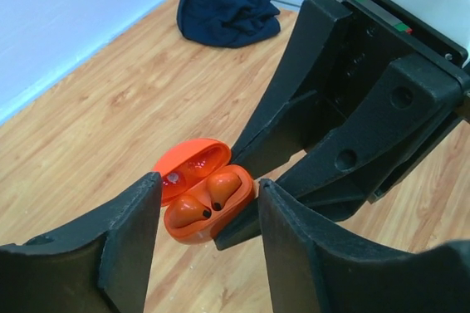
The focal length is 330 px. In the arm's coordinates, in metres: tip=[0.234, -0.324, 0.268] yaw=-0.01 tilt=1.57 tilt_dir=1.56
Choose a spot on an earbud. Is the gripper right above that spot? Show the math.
Earbud: pixel (222, 184)
Where the gripper would land: (209, 187)
Gap right in the picture ≈ 0.006 m
Gap up in the picture ≈ 0.000 m
Picture right, in the arm's axes = (cos(yaw), sin(yaw)) = (cos(-0.01), sin(-0.01)) = (1.000, -0.010)
Picture up, in the arm's axes = (-sin(yaw), cos(yaw)) = (0.010, 1.000)
Move = gap right · picture right + gap up · picture up = 0.006 · (1.000, -0.010) + 0.000 · (0.010, 1.000) = (0.006, 0.000) m
New position = tip + move = (0.234, -0.324) + (0.006, 0.000) = (0.240, -0.324) m
Length of the move = √(0.006² + 0.000²) = 0.006 m
Lined up (within 0.02 m)? 0.006 < 0.02, so yes
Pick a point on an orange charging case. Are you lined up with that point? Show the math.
Orange charging case: pixel (188, 163)
Where the gripper would land: (209, 187)
Gap right in the picture ≈ -0.009 m
Gap up in the picture ≈ 0.009 m
Picture right, in the arm's axes = (cos(yaw), sin(yaw)) = (cos(-0.01), sin(-0.01)) = (1.000, -0.010)
Picture up, in the arm's axes = (-sin(yaw), cos(yaw)) = (0.010, 1.000)
Move = gap right · picture right + gap up · picture up = -0.009 · (1.000, -0.010) + 0.009 · (0.010, 1.000) = (-0.009, 0.009) m
New position = tip + move = (0.234, -0.324) + (-0.009, 0.009) = (0.225, -0.315) m
Length of the move = √((-0.009)² + 0.009²) = 0.013 m
Lined up (within 0.02 m)? 0.013 < 0.02, so yes
